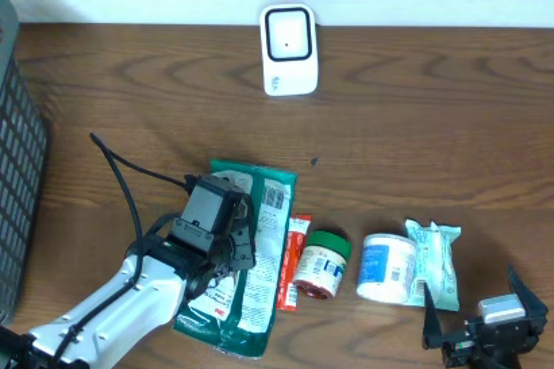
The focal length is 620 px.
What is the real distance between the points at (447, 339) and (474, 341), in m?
0.029
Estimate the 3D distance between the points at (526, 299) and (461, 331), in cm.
8.5
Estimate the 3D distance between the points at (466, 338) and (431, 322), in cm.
4.3
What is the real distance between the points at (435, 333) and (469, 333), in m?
0.037
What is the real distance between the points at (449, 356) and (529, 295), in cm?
11.7
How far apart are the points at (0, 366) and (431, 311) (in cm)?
48.4
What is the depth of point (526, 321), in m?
0.729
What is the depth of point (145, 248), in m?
0.627
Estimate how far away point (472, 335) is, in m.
0.697
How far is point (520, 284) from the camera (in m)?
0.724
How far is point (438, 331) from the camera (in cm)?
70.7
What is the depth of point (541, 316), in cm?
71.1
